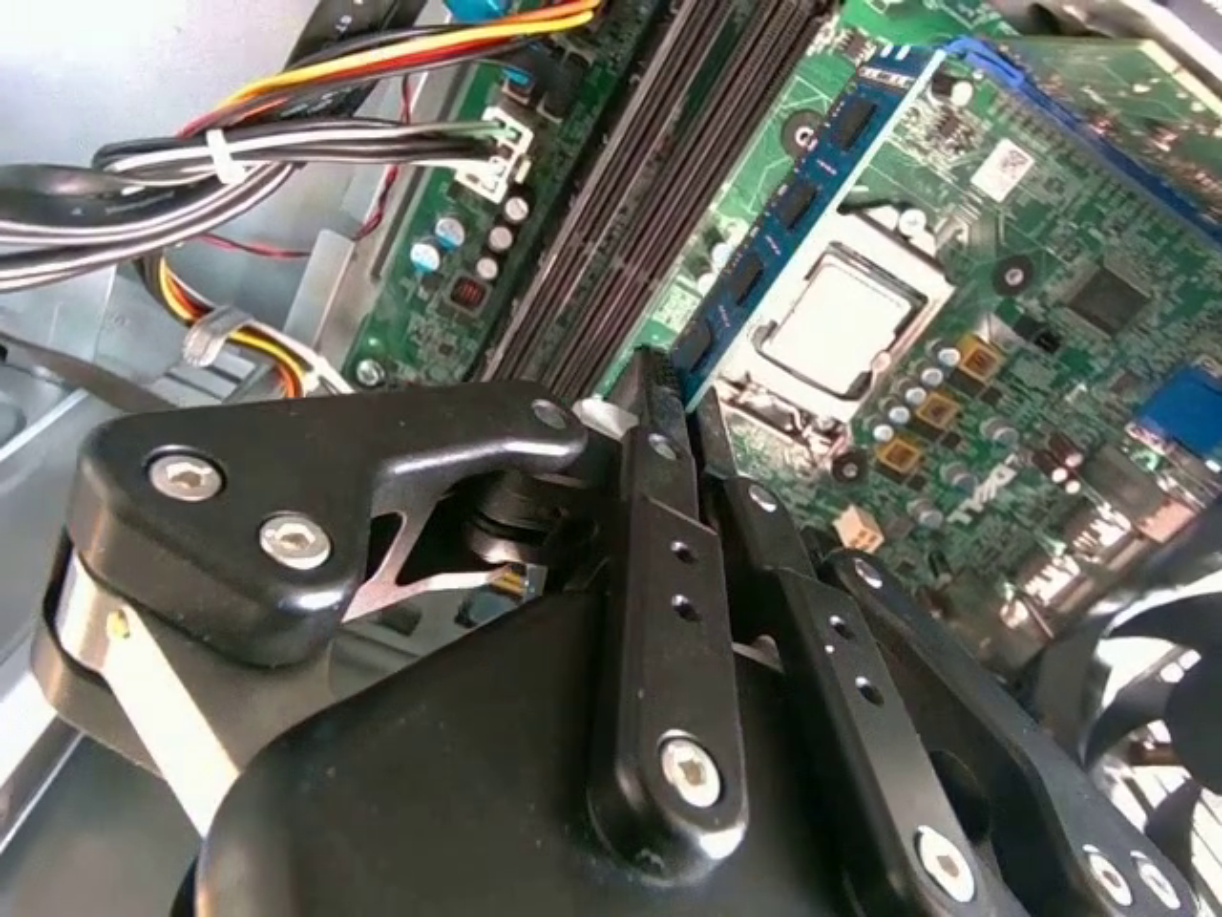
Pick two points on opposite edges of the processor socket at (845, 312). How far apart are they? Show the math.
Real size ~ 5.5 cm
Endpoints: (785, 399), (899, 236)
Apparent size = sqrt((899 - 785)**2 + (399 - 236)**2) = 199 px
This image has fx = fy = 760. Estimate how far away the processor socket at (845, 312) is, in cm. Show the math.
Distance = focal length * real size / apparent size = 760 * 5.5 / 199 = 21.0 cm
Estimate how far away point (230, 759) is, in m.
0.063
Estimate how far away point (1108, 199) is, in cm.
20.3
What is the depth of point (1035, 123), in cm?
19.3
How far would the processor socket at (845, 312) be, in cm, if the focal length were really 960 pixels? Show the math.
Distance = focal length * real size / apparent size = 960 * 5.5 / 199 = 26.5 cm
